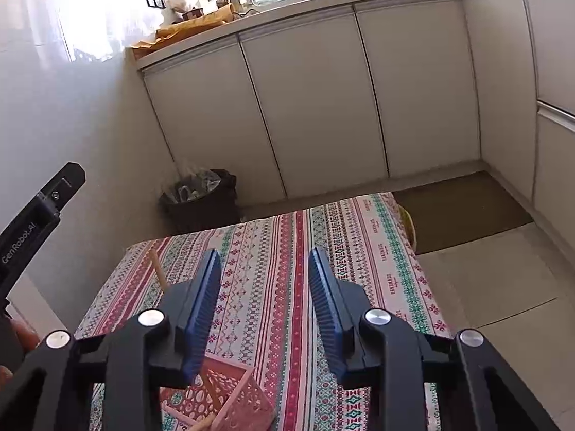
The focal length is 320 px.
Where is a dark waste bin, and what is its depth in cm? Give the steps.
Location: (215, 209)
Edges: (163, 208), (236, 193)
Apparent size = √((236 − 163)² + (208 − 193)²) = 75 px
Real size ≈ 25.6 cm
Distance from the camera = focal length × real size / apparent size = 320 × 25.6 / 75 = 109.2 cm
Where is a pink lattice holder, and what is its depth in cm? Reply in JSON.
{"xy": [246, 414], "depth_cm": 23.7}
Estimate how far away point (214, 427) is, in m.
0.196
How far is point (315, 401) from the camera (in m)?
0.285
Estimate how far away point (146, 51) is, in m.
1.051
